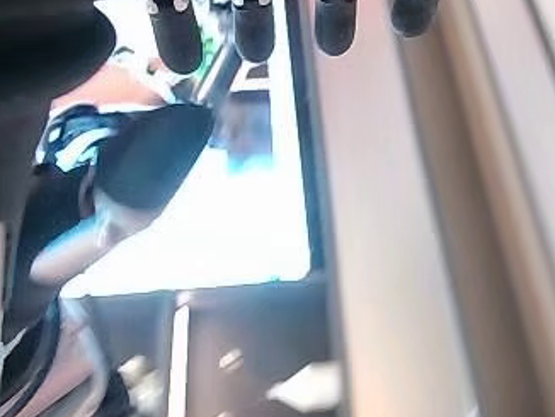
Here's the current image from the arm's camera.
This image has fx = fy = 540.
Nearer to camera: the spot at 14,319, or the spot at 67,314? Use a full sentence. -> Depth-wise, of the spot at 14,319 and the spot at 67,314, the nearer is the spot at 14,319.
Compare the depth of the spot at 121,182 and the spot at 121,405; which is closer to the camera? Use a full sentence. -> Of the spot at 121,182 and the spot at 121,405, the shallower in depth is the spot at 121,182.
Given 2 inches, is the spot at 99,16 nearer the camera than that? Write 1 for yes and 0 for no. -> 0
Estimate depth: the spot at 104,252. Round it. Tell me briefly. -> The spot at 104,252 sits 7 inches from the camera.
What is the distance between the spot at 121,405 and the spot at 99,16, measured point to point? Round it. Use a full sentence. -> The real-world distance between the spot at 121,405 and the spot at 99,16 is approximately 10 inches.
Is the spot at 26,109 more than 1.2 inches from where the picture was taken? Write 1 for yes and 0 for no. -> 1
